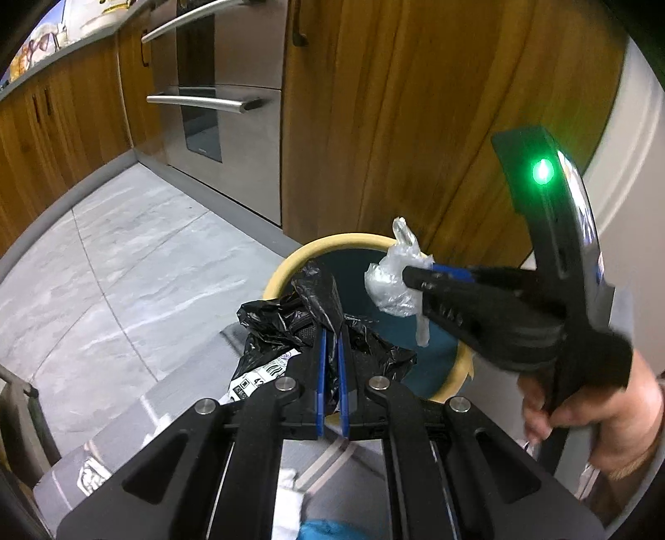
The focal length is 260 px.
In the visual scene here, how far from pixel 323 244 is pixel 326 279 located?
8.43 inches

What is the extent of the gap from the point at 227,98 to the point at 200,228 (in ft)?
1.41

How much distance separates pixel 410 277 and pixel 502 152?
125 millimetres

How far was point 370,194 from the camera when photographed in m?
0.39

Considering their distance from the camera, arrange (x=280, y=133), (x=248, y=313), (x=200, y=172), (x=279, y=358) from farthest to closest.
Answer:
(x=200, y=172), (x=280, y=133), (x=248, y=313), (x=279, y=358)

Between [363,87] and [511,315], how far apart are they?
0.33 m

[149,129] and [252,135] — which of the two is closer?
[252,135]

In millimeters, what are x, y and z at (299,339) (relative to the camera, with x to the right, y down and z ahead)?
(-17, 38, 140)

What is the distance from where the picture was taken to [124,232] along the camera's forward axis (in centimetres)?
68.2

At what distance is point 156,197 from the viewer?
811mm

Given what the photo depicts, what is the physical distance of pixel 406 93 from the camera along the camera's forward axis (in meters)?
0.25

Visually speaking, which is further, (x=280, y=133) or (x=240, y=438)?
(x=280, y=133)

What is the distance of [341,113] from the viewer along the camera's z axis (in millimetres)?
320

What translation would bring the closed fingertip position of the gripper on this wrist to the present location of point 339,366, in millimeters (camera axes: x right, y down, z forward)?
(4, 1, -38)

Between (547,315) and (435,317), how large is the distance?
65mm

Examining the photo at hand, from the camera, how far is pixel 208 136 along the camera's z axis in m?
0.53

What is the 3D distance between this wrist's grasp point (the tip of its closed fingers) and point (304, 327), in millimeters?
19

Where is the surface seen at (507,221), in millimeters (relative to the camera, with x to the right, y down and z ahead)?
(235, -68, 273)

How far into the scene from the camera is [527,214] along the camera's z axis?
7.9 cm

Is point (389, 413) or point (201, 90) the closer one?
point (389, 413)

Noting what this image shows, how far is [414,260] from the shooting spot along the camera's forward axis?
206mm

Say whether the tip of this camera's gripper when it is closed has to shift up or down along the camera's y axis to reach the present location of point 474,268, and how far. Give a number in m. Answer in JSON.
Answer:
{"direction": "up", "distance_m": 0.038}

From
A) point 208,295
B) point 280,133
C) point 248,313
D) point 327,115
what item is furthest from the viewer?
point 208,295

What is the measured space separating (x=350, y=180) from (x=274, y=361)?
1.083 ft

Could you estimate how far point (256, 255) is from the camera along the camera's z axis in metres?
0.68

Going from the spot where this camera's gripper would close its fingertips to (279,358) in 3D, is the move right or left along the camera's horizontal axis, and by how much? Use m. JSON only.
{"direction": "left", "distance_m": 0.028}

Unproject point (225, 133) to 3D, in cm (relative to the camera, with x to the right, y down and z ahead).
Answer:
(-23.6, -31.6, 48.3)
